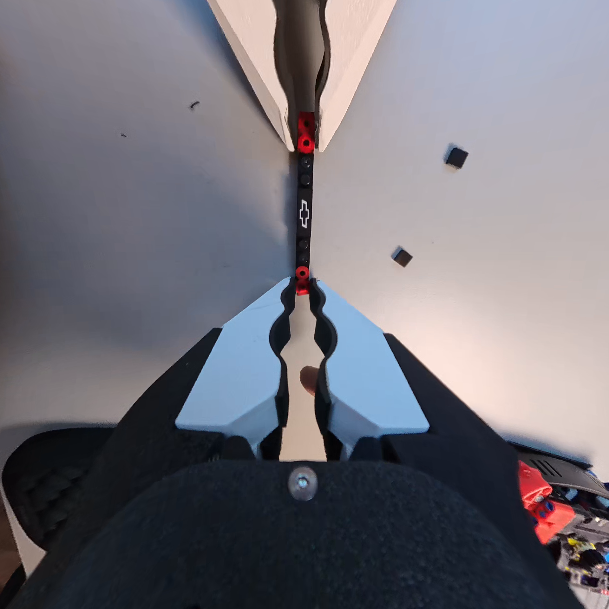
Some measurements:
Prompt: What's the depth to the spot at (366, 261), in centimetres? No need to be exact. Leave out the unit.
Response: 15

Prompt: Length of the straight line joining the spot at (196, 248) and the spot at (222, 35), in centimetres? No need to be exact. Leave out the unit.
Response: 10

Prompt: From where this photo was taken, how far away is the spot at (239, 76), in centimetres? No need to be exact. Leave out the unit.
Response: 12

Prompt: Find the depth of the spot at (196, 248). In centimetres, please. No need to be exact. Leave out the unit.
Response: 15

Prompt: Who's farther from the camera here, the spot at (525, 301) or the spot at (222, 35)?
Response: spot at (525, 301)

